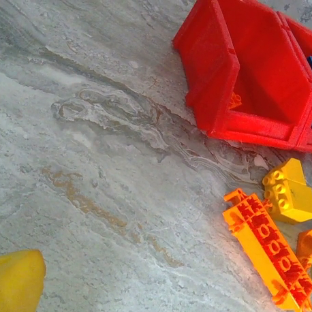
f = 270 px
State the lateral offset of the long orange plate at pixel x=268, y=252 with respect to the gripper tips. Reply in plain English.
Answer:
Relative to the jaws, the side-to-side position of the long orange plate at pixel x=268, y=252 is 80 mm to the right.
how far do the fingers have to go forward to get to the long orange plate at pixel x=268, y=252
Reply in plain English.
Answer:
Along the tool axis, the long orange plate at pixel x=268, y=252 sits beyond the tool tip by 105 mm.
